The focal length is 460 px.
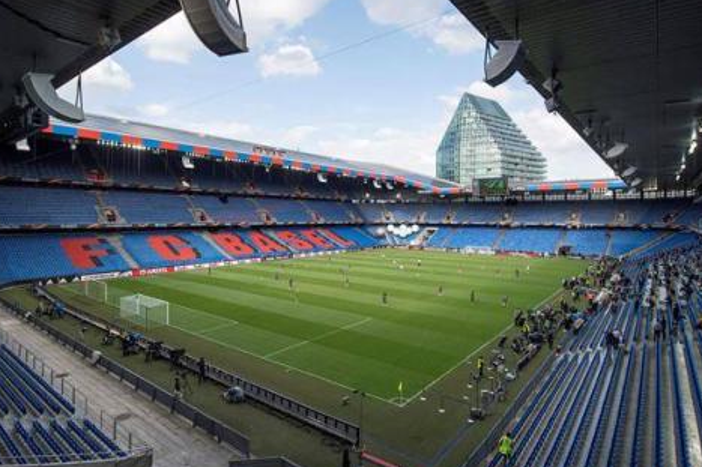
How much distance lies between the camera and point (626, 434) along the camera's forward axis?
10939 mm

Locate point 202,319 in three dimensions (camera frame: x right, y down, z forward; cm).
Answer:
(-793, 454, 2451)

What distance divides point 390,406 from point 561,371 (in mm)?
6659

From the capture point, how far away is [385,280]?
3738 cm

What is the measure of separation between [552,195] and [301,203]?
38.8m

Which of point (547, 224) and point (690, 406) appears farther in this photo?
point (547, 224)

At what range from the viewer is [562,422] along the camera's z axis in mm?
12097

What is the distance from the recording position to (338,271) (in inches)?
1647

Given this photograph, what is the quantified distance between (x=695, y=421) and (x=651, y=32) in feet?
29.1

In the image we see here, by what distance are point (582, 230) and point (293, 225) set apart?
1551 inches

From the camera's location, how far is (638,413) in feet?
37.5

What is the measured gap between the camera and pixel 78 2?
9045 mm

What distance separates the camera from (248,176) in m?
62.4

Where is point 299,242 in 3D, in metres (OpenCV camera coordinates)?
(-6.38, 1.08, 56.96)

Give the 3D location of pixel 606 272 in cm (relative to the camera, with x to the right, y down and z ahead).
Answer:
(2117, 321, 3793)

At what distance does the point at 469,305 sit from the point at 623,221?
144 feet

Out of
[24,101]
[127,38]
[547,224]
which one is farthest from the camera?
[547,224]

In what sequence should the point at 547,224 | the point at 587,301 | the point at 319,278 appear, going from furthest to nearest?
the point at 547,224
the point at 319,278
the point at 587,301

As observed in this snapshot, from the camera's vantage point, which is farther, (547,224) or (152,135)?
(547,224)

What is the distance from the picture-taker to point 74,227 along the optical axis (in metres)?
41.1

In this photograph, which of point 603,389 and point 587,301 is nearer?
point 603,389

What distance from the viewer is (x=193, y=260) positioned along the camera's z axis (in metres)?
44.1

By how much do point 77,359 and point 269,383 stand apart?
8.15 meters
